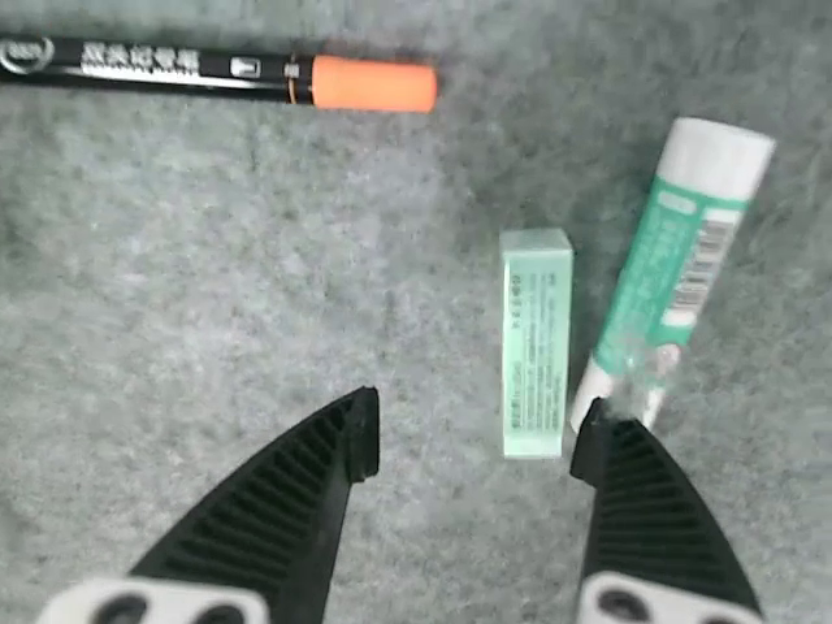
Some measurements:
Not the length, the width: how wide is the green eraser in cm? Answer in a sentence.

The breadth of the green eraser is about 1.7 centimetres.

Need to know how long the green eraser is before moving on. Use cm. Answer in a sentence.

The estimated length of the green eraser is 6.2 centimetres.

the depth at the glue stick in cm? Answer in a sentence.

The estimated depth of the glue stick from the camera is 13.5 centimetres.

